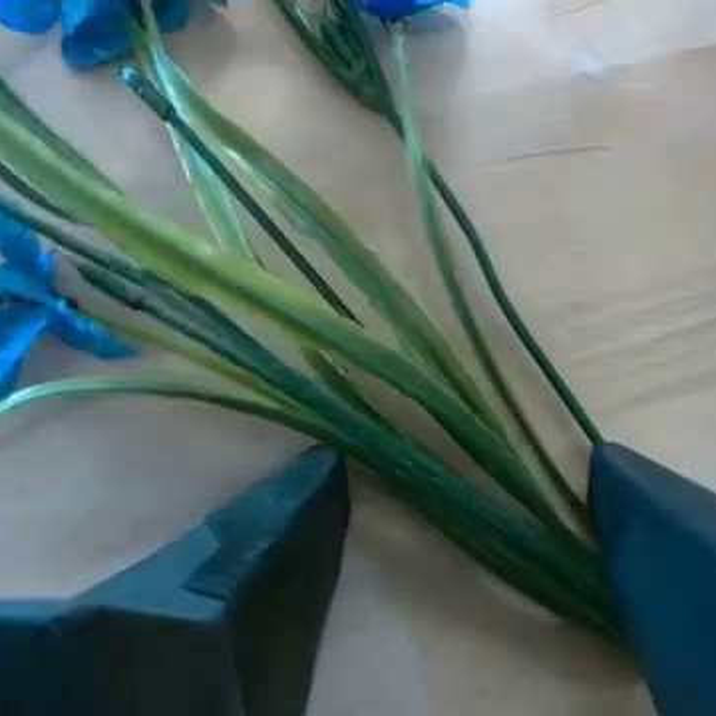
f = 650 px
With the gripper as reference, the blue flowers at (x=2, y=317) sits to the left.
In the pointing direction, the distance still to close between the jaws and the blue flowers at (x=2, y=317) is 0.3 in.
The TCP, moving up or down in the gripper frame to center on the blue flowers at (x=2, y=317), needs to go 1.0 in up.
